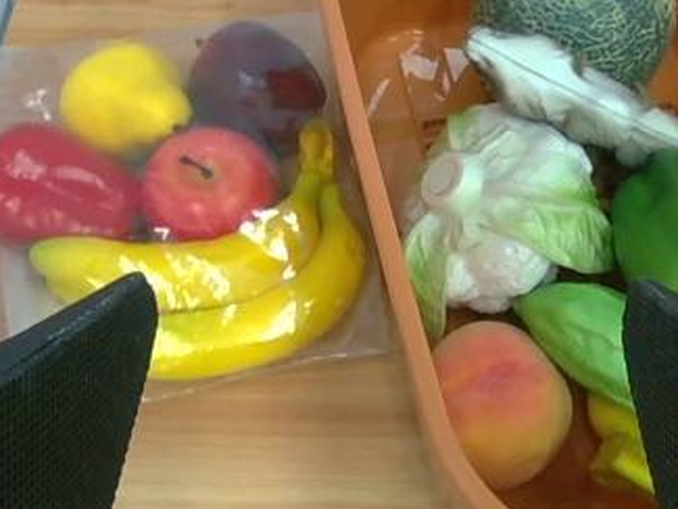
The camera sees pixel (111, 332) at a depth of 13.0 cm.
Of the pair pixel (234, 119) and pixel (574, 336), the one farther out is pixel (234, 119).
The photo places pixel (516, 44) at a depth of 39.7 cm.
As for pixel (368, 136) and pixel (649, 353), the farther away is pixel (368, 136).
